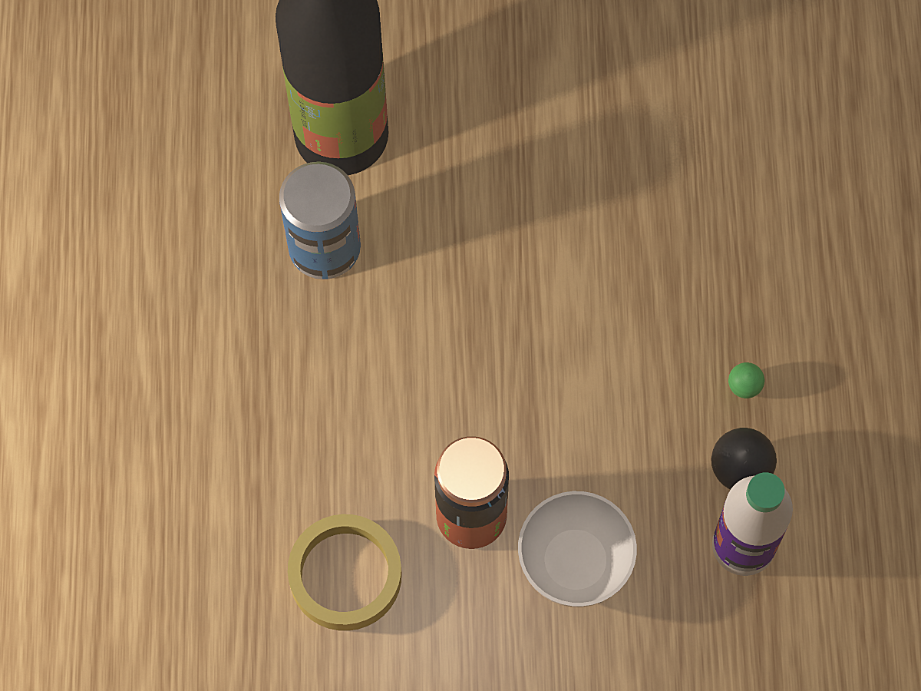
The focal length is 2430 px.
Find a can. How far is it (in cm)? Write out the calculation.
Location: (320, 219)
Edges: (284, 225), (357, 216)
Span in pixels = √((357 - 284)² + (225 - 216)²) = 74 px
Physical span ≈ 6.4 cm
Depth = focal length · physical span / span in pixels = 2430 · 6.4 / 74 = 210.2 cm
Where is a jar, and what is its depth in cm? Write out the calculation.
Location: (471, 492)
Edges: (435, 492), (507, 492)
Span in pixels = 507 - 435 = 72 px
Physical span ≈ 6.0 cm
Depth = focal length · physical span / span in pixels = 2430 · 6.0 / 72 = 202.5 cm
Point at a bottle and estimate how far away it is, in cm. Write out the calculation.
Location: (752, 524)
Edges: (721, 511), (783, 535)
Span in pixels = √((783 - 721)² + (535 - 511)²) = 66 px
Physical span ≈ 5.4 cm
Depth = focal length · physical span / span in pixels = 2430 · 5.4 / 66 = 198.8 cm
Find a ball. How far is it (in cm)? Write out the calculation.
Location: (742, 456)
Edges: (712, 466), (771, 444)
Span in pixels = √((771 - 712)² + (466 - 444)²) = 63 px
Physical span ≈ 5.4 cm
Depth = focal length · physical span / span in pixels = 2430 · 5.4 / 63 = 208.3 cm
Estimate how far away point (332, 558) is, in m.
2.123
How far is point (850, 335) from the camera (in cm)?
219.1
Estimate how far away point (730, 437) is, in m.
2.108
